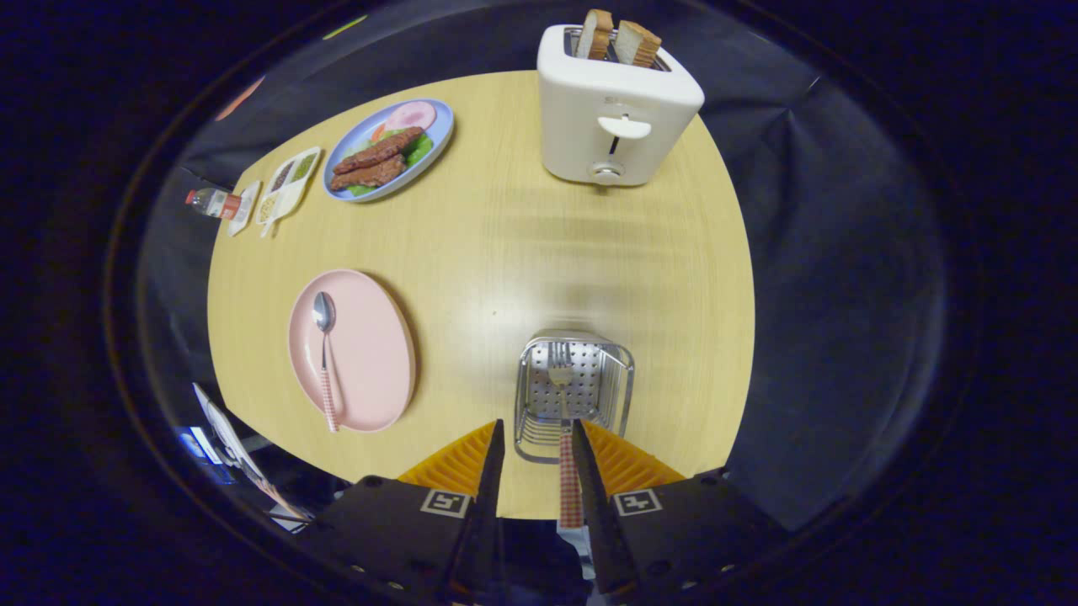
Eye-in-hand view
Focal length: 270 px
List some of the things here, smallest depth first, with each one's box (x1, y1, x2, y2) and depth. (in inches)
1. brown grilled meat: [333, 126, 424, 175], 9.1 in
2. brown grilled meat: [330, 153, 407, 191], 9.2 in
3. spoon with checkered handle: [312, 291, 339, 433], 9.8 in
4. metal wire basket: [514, 330, 634, 464], 10.2 in
5. pink plate: [288, 269, 415, 432], 10.2 in

